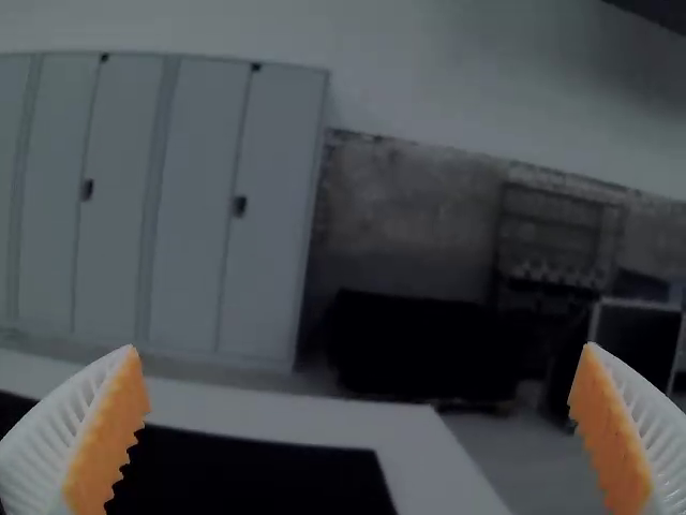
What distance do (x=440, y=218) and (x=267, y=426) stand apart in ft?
11.207

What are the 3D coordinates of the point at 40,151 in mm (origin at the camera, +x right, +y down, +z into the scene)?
(-2045, -768, 3324)

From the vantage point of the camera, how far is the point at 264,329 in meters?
3.672

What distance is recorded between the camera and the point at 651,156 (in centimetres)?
443.9

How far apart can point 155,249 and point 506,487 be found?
246.8 centimetres

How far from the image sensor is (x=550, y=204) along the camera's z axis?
434.0 centimetres

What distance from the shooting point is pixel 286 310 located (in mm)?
3664

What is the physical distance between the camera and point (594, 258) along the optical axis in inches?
174.49

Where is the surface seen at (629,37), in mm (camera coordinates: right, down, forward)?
(2445, -2029, 4257)

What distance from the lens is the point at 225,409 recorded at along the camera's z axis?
109.8 cm

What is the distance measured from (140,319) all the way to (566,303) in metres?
3.153

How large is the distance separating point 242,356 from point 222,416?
2.675 m

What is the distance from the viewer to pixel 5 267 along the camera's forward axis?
3.370 metres

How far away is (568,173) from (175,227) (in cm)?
295.7

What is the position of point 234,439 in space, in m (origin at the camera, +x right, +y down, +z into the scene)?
(-0.193, 0.282, 0.932)

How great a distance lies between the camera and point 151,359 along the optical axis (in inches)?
139.95

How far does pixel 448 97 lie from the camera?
4163 mm

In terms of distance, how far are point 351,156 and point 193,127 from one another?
120.0cm

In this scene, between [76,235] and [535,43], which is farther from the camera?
[535,43]

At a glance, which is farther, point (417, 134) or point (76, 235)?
point (417, 134)

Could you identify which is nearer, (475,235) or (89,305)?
(89,305)
